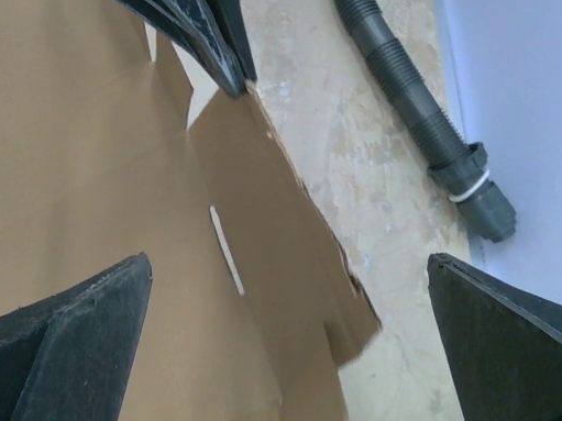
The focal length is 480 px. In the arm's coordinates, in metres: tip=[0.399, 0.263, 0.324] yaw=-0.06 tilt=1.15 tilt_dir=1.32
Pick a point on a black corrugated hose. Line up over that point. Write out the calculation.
Black corrugated hose: at (456, 159)
Going straight down, the gripper lands at: (154, 288)
Error right in the picture ≈ 0.310 m
Error up in the picture ≈ 0.143 m
Picture right, in the arm's axes = (cos(yaw), sin(yaw)) = (cos(-0.06), sin(-0.06)) = (0.998, -0.060)
Picture up, in the arm's axes = (-sin(yaw), cos(yaw)) = (0.060, 0.998)
Move = error right × picture right + error up × picture up = 0.310 × (0.998, -0.060) + 0.143 × (0.060, 0.998) = (0.318, 0.124) m
New position = tip + move = (0.399, 0.263) + (0.318, 0.124) = (0.717, 0.387) m
Distance to move = √(0.318² + 0.124²) = 0.341 m
Lined up to begin with (within 0.02 m)? 0.341 ≥ 0.02, so no
